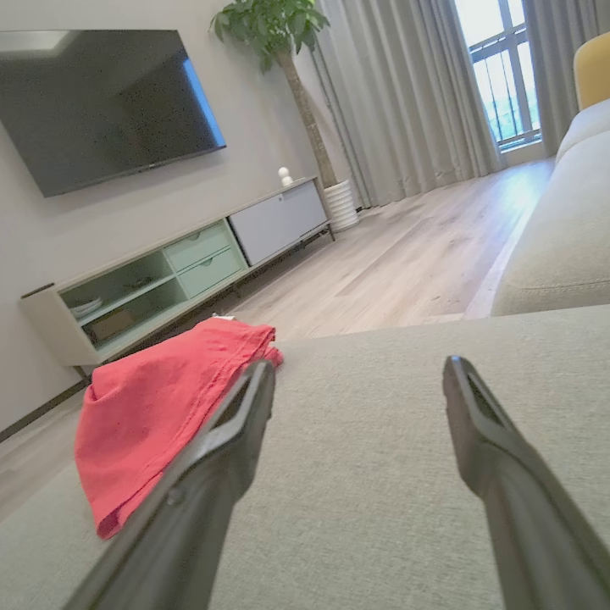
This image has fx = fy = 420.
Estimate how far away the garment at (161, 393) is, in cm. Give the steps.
Physical size ~ 21.9 cm
Edges: (79, 478), (234, 319)
Apparent size = sqrt((234 - 79)**2 + (478 - 319)**2) = 222 px
Distance from the camera = focal length * physical size / apparent size = 420 * 21.9 / 222 = 41.4 cm
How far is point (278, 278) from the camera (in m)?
2.733
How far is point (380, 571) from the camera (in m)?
0.209
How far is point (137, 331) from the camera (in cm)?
199.7
